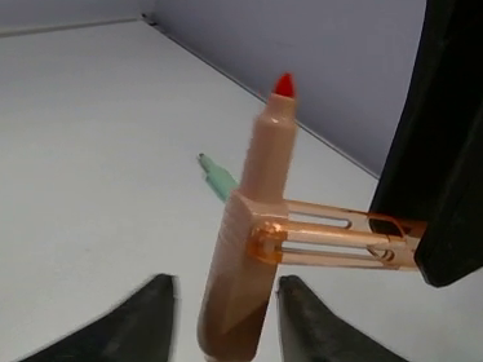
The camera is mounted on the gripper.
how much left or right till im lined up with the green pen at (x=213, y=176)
Left by 1.1 inches.
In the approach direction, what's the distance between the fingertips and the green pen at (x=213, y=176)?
About 12.9 inches.
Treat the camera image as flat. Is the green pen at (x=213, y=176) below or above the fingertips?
Above.
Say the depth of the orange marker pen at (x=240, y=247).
About 4.9 inches.
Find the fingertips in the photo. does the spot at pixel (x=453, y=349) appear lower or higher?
Lower.
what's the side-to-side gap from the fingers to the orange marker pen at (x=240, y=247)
Right by 0.2 inches.
